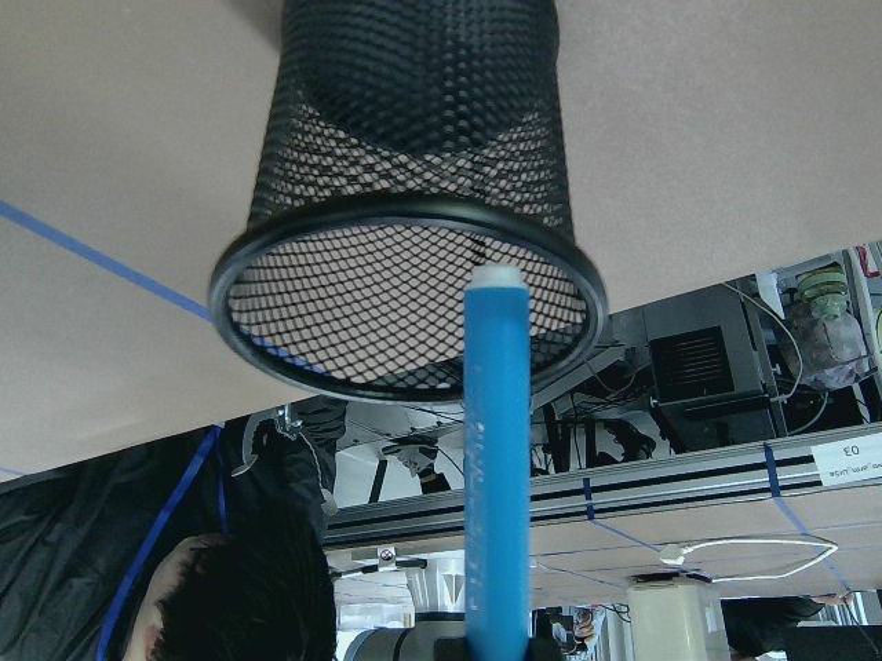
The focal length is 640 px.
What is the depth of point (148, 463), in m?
0.925
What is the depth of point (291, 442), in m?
1.034
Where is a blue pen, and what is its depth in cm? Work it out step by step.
Location: (495, 482)
Edge pixels: (463, 463), (528, 463)
Size in the image = 528 - 463 = 65 px
Physical size ≈ 1.3 cm
Depth = focal length · physical size / size in the image = 640 · 1.3 / 65 = 12.8 cm
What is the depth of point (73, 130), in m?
0.224
